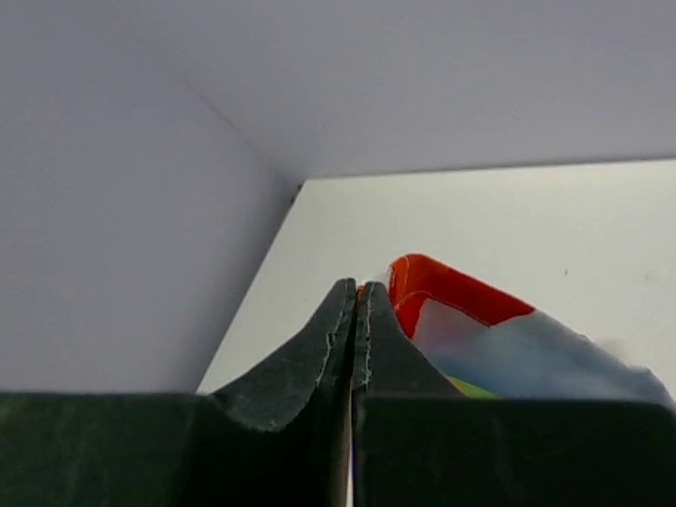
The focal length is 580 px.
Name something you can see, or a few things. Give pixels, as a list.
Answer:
- jacket [486, 332]

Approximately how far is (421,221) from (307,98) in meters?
0.22

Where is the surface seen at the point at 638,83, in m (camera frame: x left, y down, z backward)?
(-0.276, -0.156, -0.509)

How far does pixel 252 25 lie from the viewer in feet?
2.23

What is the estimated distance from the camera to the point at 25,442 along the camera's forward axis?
0.113ft

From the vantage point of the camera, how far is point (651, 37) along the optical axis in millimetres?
462

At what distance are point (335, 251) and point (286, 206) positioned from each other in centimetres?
21.3

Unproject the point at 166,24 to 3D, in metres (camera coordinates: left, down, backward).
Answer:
(0.218, -0.293, -0.745)

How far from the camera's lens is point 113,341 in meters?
0.81

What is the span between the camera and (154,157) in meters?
0.83

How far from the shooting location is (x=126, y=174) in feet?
2.64

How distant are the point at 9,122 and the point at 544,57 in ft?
1.99

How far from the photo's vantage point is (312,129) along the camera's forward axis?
2.716 feet

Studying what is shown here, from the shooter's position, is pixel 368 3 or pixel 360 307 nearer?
pixel 360 307

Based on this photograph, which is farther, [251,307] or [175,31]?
[251,307]

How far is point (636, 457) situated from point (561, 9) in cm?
52.7

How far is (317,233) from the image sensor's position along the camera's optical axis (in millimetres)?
872
